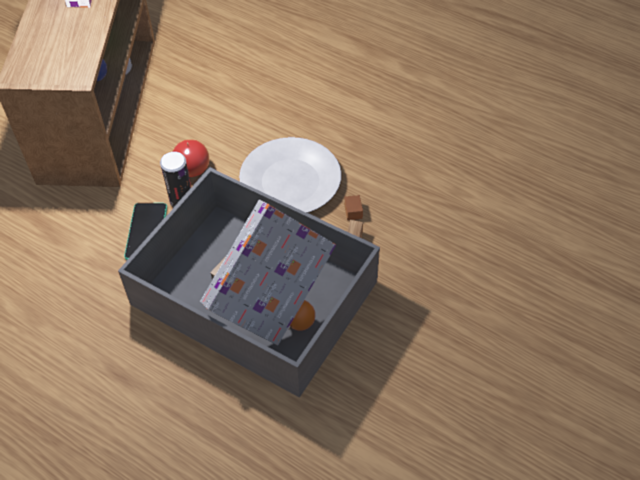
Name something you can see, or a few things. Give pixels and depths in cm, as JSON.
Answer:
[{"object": "block", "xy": [353, 207], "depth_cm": 182.8}, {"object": "plate", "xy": [293, 172], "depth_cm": 192.0}]

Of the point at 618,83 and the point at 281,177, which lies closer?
the point at 281,177

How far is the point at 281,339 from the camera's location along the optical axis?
5.480ft

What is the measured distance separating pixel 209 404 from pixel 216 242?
36.9 cm

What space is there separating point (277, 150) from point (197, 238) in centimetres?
28.8

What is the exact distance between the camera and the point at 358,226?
1790mm

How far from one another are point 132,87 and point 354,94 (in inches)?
21.02

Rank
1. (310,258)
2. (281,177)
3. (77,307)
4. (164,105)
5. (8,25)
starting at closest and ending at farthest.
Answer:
(310,258), (77,307), (281,177), (164,105), (8,25)

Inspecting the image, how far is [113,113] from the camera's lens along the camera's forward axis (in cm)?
183.5

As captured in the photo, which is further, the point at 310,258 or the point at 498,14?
the point at 498,14

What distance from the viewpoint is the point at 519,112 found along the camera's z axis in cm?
202.7

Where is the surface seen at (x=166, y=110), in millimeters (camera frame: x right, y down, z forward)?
(-364, -307, 2045)

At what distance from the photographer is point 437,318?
169.7 centimetres

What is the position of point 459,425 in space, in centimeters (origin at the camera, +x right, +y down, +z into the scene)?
(25.3, 33.7, 156.4)

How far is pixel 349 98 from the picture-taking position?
2.061 meters

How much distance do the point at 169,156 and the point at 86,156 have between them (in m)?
0.191

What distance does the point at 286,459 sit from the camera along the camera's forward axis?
60.21 inches

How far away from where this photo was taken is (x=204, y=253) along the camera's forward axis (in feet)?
5.884
